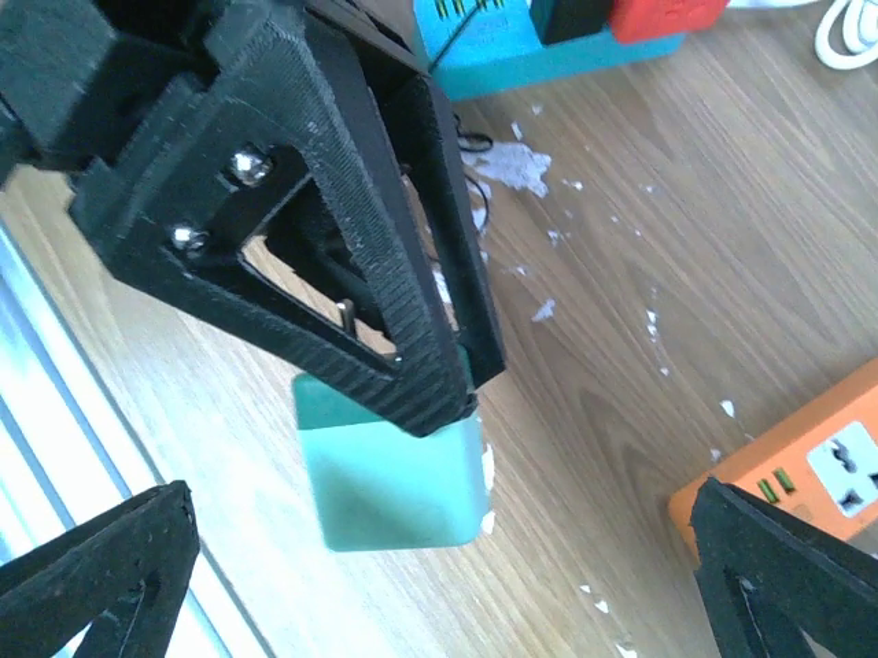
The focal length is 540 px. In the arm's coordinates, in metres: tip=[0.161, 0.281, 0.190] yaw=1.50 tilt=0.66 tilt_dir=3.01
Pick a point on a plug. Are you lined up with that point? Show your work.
Plug: pixel (391, 480)
Going straight down, the gripper lands at: (438, 500)
Error right in the image ≈ -0.010 m
Error up in the image ≈ 0.004 m
Image right, in the arm's axes = (cos(yaw), sin(yaw)) = (cos(1.50), sin(1.50)) = (0.071, 0.997)
Image up, in the arm's axes = (-sin(yaw), cos(yaw)) = (-0.997, 0.071)
Move = error right × image right + error up × image up = -0.010 × (0.071, 0.997) + 0.004 × (-0.997, 0.071) = (-0.005, -0.010) m
Goal = tip + move = (0.161, 0.281) + (-0.005, -0.010) = (0.156, 0.271) m
Length of the move = √((-0.005)² + (-0.010)²) = 0.011 m
Lined up (within 0.02 m)? 0.011 < 0.02, so yes
